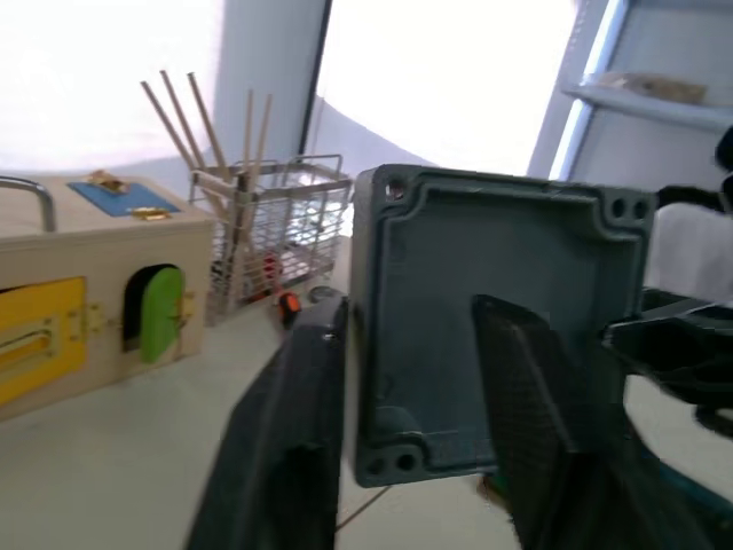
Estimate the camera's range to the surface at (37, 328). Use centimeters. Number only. 29
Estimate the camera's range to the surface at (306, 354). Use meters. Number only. 0.07
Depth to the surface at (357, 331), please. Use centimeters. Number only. 10
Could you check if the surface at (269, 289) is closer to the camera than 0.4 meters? Nope
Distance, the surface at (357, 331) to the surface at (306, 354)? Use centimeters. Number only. 3
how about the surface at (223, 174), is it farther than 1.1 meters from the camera Nope
